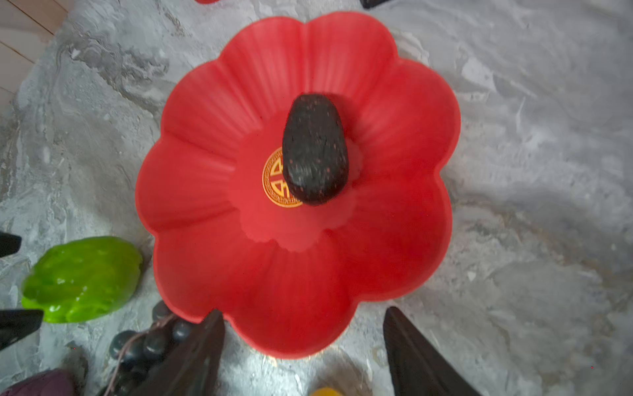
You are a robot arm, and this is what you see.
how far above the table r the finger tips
0.096 m
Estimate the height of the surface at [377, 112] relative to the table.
0.023 m
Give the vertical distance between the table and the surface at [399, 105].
0.035 m
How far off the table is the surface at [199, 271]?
0.038 m
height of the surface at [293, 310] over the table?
0.037 m
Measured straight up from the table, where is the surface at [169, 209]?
0.040 m
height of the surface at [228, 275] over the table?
0.030 m
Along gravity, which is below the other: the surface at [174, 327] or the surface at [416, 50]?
The surface at [416, 50]
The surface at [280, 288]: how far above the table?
0.026 m
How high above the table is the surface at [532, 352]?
0.000 m
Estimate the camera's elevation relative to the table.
0.197 m
